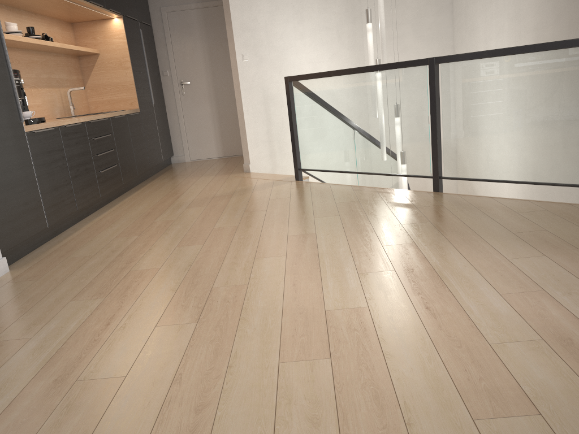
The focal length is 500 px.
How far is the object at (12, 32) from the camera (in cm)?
420.1
